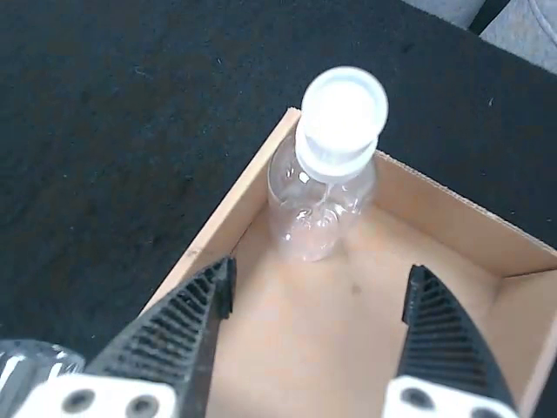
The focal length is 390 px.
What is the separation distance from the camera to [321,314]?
21.3 centimetres

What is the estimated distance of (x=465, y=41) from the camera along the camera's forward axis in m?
0.251

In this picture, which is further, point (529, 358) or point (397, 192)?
point (397, 192)

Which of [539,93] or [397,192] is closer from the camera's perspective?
[397,192]

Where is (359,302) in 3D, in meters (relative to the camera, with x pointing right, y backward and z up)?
(0.046, -0.214, -0.053)

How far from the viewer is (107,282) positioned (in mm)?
221

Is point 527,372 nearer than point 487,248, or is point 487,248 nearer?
point 527,372

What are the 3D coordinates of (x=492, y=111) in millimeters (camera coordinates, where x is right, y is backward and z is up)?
(132, -240, 56)

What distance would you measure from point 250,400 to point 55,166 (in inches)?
6.87

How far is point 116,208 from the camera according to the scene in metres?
0.231

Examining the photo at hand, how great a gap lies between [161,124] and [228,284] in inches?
6.15

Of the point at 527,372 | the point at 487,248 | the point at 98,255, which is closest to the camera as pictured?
the point at 527,372

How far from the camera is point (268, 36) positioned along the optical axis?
256 mm

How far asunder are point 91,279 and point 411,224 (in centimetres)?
18.1

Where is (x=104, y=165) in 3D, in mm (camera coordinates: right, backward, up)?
(-102, -238, 23)

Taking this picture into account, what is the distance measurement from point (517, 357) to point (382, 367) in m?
0.064

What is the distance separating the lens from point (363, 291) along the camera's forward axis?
0.215 metres

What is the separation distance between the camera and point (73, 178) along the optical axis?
9.30 inches

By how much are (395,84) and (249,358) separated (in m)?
0.183

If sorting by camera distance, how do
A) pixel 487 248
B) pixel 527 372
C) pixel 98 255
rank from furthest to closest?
pixel 98 255 → pixel 487 248 → pixel 527 372

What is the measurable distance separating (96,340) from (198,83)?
0.161m

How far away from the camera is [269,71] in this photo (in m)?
0.250

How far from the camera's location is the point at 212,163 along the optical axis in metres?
0.237
